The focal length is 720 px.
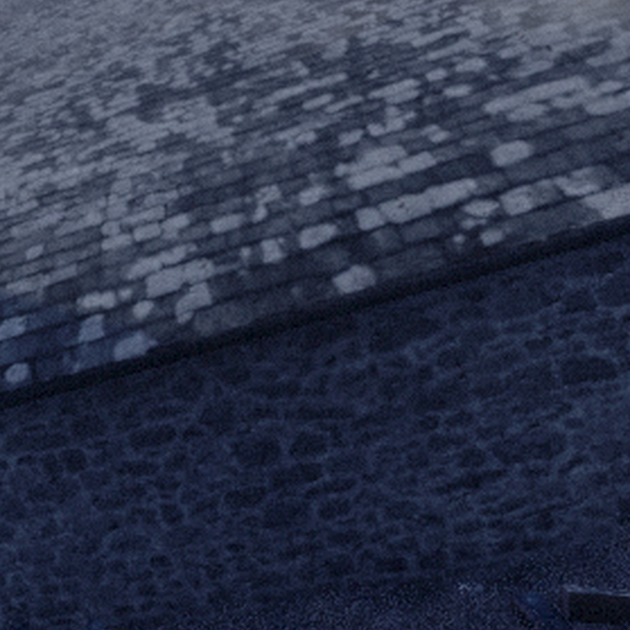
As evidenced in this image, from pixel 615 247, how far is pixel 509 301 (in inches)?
36.9

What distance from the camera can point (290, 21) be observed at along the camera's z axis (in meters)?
9.39

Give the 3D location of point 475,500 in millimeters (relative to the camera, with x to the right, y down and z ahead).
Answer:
(1282, 1546, 6876)

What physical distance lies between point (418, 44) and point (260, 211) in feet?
9.74

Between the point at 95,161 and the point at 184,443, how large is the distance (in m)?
3.63

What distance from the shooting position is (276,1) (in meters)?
9.84

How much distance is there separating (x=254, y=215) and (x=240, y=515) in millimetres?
2823

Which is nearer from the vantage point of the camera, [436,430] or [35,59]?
[436,430]

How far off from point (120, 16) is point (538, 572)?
29.8 ft

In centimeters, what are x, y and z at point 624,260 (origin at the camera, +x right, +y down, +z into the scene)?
(244, -49, 663)

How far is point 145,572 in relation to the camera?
269 inches

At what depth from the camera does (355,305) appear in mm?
6394

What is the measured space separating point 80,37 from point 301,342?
6.91 metres

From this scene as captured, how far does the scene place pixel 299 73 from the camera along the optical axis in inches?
336

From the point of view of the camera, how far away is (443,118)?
24.6 ft

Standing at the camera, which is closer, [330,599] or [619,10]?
[330,599]

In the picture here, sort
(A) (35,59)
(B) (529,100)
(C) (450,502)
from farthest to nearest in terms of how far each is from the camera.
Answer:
(A) (35,59) → (B) (529,100) → (C) (450,502)

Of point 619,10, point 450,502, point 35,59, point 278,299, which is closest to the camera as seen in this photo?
point 278,299

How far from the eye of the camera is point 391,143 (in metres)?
7.41

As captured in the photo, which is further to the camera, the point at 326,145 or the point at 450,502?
the point at 326,145

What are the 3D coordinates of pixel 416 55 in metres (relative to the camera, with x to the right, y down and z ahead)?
(1.09, -2.94, 8.31)

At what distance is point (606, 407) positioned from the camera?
6.81 metres

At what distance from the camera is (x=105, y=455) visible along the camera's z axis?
665 cm
